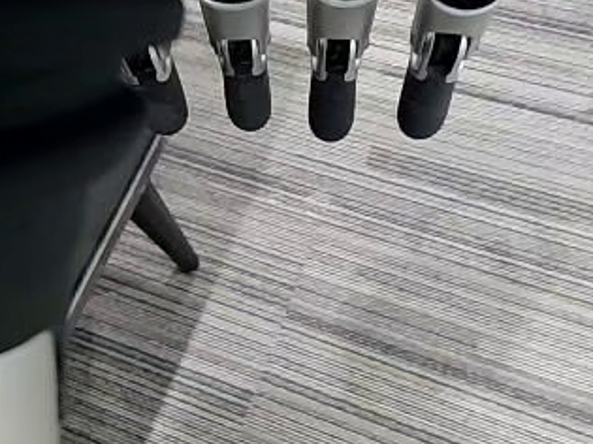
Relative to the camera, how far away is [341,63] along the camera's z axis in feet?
0.519

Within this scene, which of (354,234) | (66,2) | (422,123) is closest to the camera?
(66,2)

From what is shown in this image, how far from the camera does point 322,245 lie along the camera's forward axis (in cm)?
65.6

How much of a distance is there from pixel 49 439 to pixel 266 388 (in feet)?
1.745

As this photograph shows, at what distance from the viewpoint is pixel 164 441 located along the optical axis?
58.1 cm

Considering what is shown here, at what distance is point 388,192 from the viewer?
67.6cm

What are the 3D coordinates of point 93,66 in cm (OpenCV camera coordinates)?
(-2.2, -1.7, 6.5)

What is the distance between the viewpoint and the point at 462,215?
2.155 ft

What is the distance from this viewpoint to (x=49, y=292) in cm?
7.5

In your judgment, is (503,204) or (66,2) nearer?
(66,2)

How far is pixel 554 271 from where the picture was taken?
0.622 metres

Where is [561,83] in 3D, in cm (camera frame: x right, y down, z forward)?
(31.0, -16.1, 71.9)

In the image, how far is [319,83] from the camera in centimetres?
16.9

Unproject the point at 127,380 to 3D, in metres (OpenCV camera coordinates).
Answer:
(-0.179, 0.167, 0.610)

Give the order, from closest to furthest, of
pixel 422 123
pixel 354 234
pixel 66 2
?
1. pixel 66 2
2. pixel 422 123
3. pixel 354 234

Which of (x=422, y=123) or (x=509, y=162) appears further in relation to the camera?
(x=509, y=162)

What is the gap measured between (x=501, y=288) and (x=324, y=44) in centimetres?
52.4

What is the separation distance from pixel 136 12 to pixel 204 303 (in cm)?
58.9

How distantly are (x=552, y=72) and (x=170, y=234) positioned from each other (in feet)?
1.607

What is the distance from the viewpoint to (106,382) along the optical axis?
0.612 metres

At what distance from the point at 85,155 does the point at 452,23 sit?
93 mm

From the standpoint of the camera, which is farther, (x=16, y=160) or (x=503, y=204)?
(x=503, y=204)

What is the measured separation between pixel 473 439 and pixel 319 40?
0.507m
